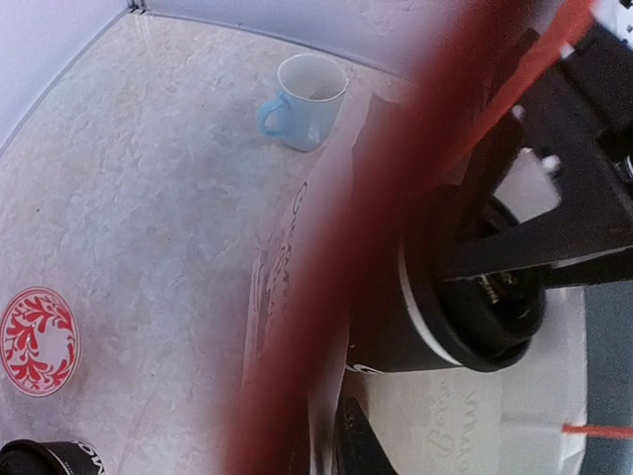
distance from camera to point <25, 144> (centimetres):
40
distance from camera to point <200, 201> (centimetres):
41
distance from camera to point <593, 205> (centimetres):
6
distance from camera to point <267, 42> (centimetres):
54
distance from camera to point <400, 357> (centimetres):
16
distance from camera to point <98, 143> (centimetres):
42
